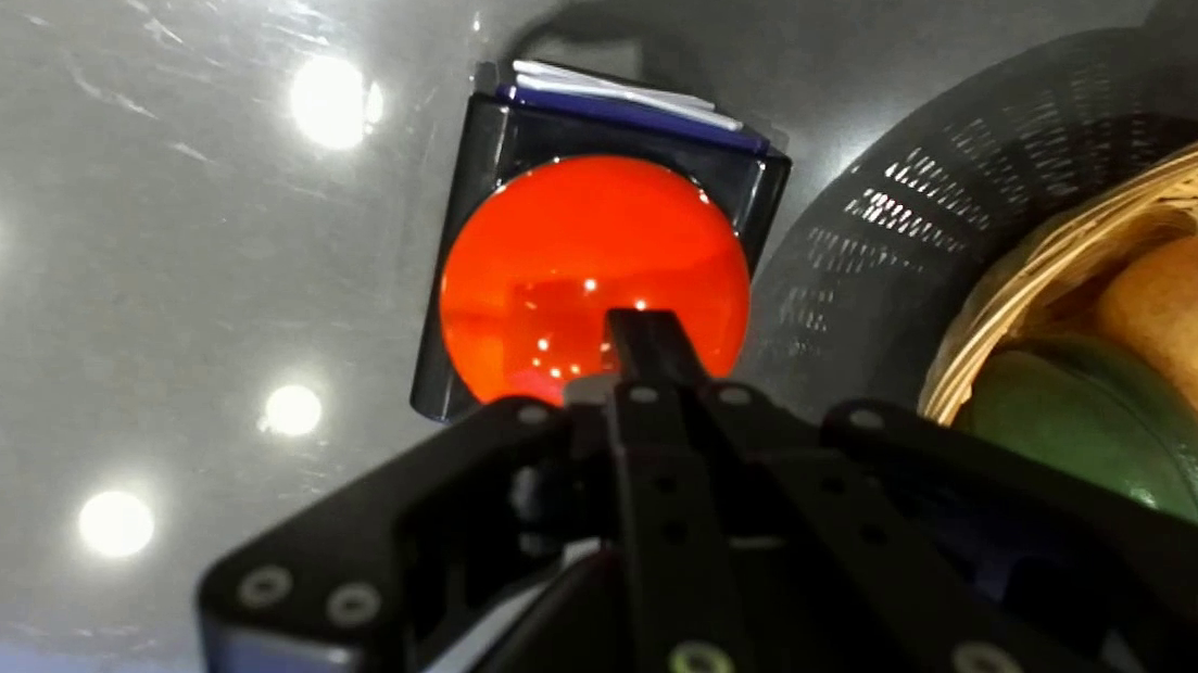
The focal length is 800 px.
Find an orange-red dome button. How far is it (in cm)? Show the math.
Position in the image: (602, 237)
Endpoints: (440, 301), (742, 251)
Size in pixels = √((742 − 440)² + (301 − 251)²) = 306 px
Actual size ≈ 8.0 cm
Distance = focal length × actual size ÷ size in pixels = 800 × 8.0 ÷ 306 = 20.9 cm
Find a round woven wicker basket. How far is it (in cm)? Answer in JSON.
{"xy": [1113, 220], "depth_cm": 24.7}
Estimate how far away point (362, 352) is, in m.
0.332
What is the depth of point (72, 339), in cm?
32.8
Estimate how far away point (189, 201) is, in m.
0.307
